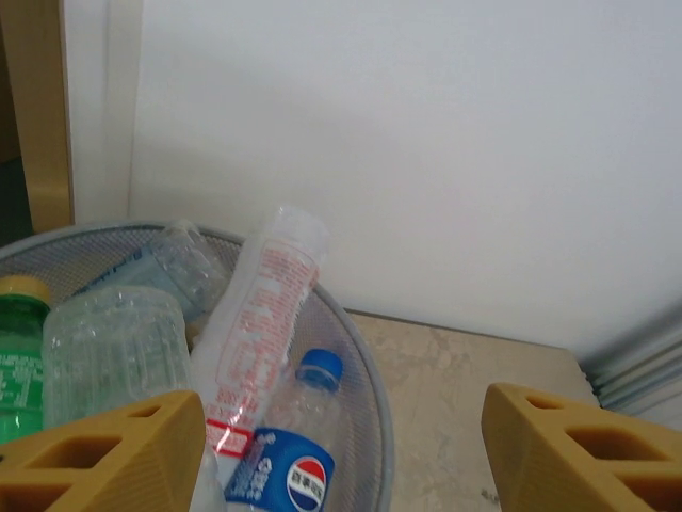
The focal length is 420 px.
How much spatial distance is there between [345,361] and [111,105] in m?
0.358

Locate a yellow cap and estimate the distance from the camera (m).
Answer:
(25, 287), 0.225 m

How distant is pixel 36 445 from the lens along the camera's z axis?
0.068 m

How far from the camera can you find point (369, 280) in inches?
25.65

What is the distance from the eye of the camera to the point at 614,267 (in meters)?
0.666

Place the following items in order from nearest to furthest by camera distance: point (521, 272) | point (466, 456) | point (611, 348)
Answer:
point (466, 456)
point (521, 272)
point (611, 348)

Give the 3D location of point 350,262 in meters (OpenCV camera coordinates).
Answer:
(0.020, 0.014, 0.620)

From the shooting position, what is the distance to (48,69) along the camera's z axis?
15.37 inches

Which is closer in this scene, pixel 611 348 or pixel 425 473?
pixel 425 473

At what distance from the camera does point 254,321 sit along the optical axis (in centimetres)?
22.9

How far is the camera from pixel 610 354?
83.8 centimetres

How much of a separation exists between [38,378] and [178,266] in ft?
0.292

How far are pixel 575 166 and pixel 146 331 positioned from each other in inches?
20.78

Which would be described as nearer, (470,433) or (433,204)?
(433,204)

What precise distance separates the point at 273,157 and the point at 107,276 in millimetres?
279

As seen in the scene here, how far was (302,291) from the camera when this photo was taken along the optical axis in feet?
0.830

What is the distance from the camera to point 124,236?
283mm

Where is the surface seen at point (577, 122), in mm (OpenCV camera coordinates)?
(276, -150, 472)
